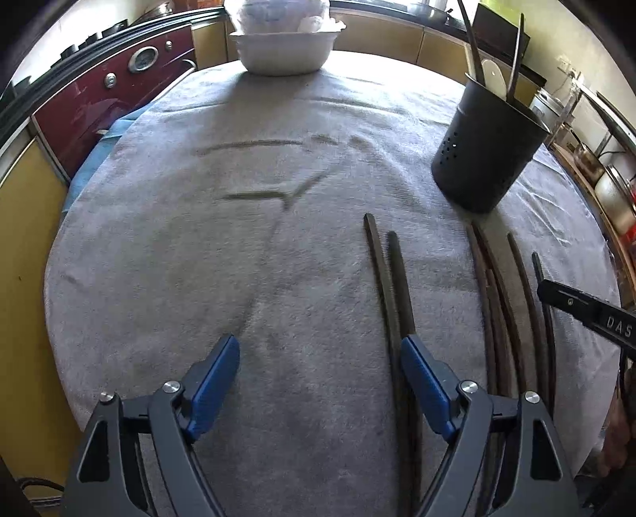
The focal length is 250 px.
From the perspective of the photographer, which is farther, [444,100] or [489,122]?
[444,100]

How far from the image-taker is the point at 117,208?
159 mm

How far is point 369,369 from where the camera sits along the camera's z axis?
0.393ft

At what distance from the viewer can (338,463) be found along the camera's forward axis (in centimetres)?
9.6

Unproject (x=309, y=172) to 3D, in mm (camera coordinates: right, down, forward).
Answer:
(-6, -79, 181)

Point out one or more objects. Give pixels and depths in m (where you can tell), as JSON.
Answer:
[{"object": "grey towel", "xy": [238, 258], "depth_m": 0.144}, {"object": "black perforated utensil holder", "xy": [488, 147], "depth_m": 0.126}, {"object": "white bowl", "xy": [284, 50]}]

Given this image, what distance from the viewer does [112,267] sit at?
0.135 meters

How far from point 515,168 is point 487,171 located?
2.6 centimetres

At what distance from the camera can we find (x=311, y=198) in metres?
0.168

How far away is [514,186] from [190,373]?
0.350m

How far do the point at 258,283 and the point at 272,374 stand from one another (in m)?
0.051

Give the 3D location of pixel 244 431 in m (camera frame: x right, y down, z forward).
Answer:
(-0.037, 0.080, 0.101)

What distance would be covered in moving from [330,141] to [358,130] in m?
0.042

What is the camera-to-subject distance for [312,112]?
0.755 feet

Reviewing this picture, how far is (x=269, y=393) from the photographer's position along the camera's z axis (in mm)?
111

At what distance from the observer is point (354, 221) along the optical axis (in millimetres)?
161

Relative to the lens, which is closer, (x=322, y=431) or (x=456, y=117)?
(x=322, y=431)

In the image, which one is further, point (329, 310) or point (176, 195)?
point (176, 195)
